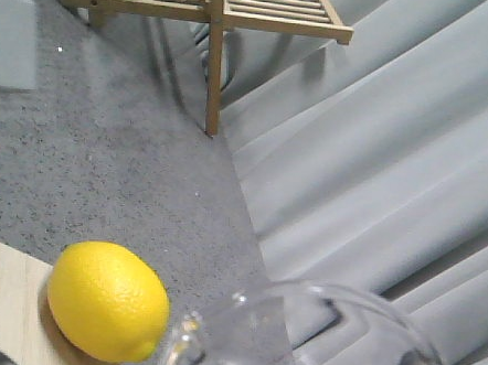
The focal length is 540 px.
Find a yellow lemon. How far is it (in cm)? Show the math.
Location: (108, 302)
Edges: (52, 271), (164, 331)
Size in pixels = sqrt((164 - 52)**2 + (331 - 271)**2) = 127 px
Real size ~ 7.8 cm
Depth = focal length * real size / size in pixels = 540 * 7.8 / 127 = 33.2 cm
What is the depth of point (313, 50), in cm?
91.4
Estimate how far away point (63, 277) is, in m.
0.334
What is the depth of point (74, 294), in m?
0.327
